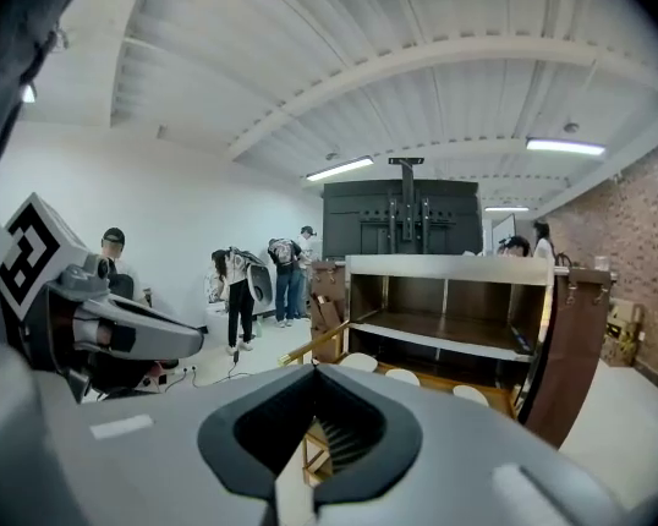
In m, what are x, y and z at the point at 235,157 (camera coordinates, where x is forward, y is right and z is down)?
(2.732, -1.589, -1.851)

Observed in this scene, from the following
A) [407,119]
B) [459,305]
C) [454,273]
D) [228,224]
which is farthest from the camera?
[228,224]

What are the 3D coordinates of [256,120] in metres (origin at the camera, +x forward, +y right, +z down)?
(2.167, -1.008, -2.059)

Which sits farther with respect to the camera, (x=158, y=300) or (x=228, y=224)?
(x=228, y=224)

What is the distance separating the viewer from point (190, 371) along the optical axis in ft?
4.457

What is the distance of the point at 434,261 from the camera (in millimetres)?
586

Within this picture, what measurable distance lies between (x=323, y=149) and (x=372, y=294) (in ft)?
9.781

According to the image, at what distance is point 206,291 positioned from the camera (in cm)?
236.1

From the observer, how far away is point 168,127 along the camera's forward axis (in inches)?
70.13

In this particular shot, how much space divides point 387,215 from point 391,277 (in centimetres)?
42.6

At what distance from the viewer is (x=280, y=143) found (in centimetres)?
275.5

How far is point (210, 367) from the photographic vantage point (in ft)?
4.944

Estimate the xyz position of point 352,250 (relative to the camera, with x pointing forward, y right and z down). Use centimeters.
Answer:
(139.7, 18.1, -9.8)

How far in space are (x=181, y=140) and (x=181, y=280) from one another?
7.227 ft

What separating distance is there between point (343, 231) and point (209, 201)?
94.82 inches

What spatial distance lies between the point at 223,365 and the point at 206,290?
123.2 cm

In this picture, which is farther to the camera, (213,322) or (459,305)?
(213,322)

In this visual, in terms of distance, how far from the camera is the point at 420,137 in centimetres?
264.0

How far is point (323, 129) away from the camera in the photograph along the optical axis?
8.164 feet

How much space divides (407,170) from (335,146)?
2.256 metres

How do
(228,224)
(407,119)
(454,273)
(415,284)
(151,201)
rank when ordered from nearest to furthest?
1. (454,273)
2. (415,284)
3. (151,201)
4. (407,119)
5. (228,224)

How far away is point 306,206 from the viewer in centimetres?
421.4

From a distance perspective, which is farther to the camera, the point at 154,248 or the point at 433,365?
the point at 154,248
